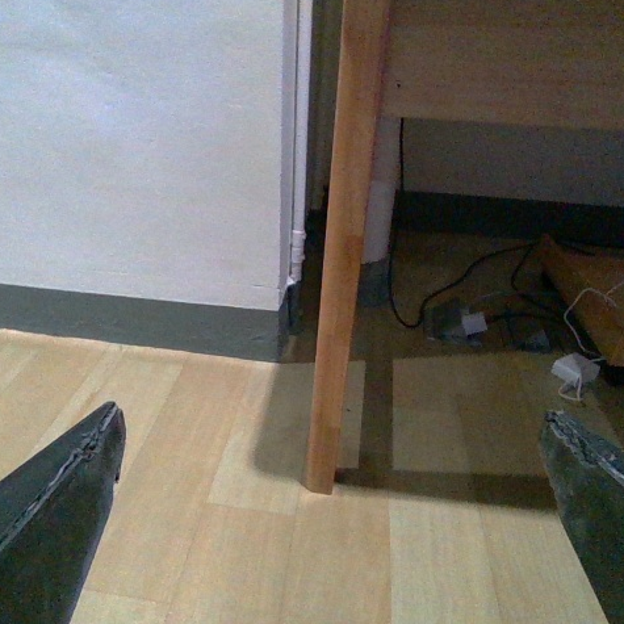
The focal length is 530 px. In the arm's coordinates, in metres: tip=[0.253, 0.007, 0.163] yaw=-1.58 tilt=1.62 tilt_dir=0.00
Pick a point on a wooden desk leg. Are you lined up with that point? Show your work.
Wooden desk leg: pixel (365, 26)
Spot straight below the gripper: below the picture
Gap right in the picture ≈ 0.056 m
Gap up in the picture ≈ 0.409 m
Picture right, in the arm's axes = (cos(yaw), sin(yaw)) = (cos(-1.58), sin(-1.58)) = (-0.009, -1.000)
Picture up, in the arm's axes = (-sin(yaw), cos(yaw)) = (1.000, -0.009)
Move = gap right × picture right + gap up × picture up = 0.056 × (-0.009, -1.000) + 0.409 × (1.000, -0.009) = (0.408, -0.060) m
Target = tip + move = (0.253, 0.007) + (0.408, -0.060) = (0.661, -0.053) m
Distance to move = √(0.408² + (-0.060)²) = 0.412 m
Lined up (within 0.02 m)? 0.412 ≥ 0.02, so no
